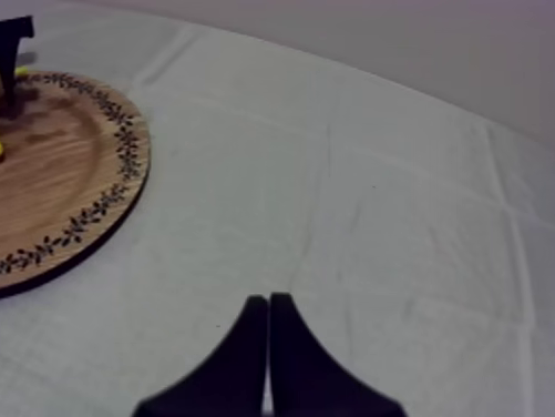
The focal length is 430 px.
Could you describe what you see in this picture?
A pale, creased cloth covers most of the view, with a plain pale background beyond its far edge. On the left is part of a round wooden board with a dark leafy pattern around its rim, with a black object and small bits of yellow at the edge of the frame. Two dark gripper fingers point in from the bottom.

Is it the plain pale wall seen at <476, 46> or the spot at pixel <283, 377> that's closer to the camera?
The spot at pixel <283, 377>

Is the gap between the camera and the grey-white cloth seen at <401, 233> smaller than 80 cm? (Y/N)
Y

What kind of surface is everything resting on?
A creased, pale grey-white cloth

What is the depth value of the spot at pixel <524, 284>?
About 37.0 cm

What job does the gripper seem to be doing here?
Unclear; it isn't visibly holding anything

